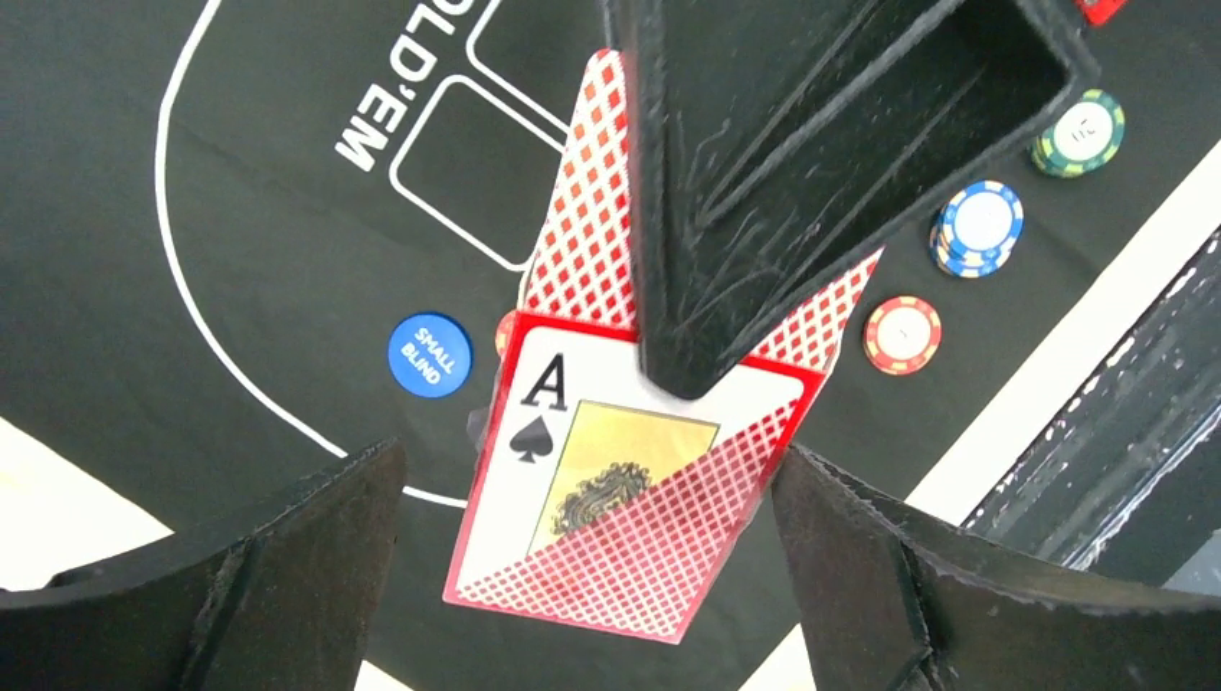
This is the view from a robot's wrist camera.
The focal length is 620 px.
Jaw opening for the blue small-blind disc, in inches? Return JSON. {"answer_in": 1.9}
